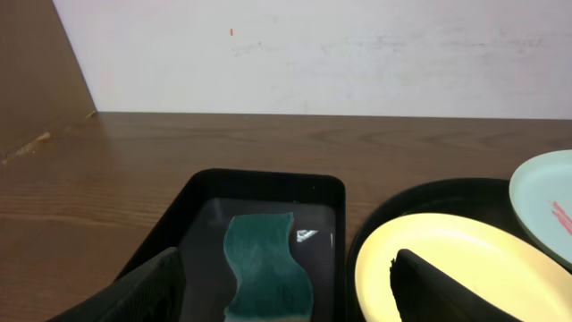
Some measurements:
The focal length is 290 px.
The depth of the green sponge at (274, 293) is 232mm.
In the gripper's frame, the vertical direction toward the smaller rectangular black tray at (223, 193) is down.
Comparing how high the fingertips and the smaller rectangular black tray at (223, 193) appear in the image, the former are lower.
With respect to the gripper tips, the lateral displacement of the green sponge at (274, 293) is 10mm left.
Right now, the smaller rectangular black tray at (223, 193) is 298mm from the gripper tips.
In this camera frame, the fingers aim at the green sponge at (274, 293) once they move down.
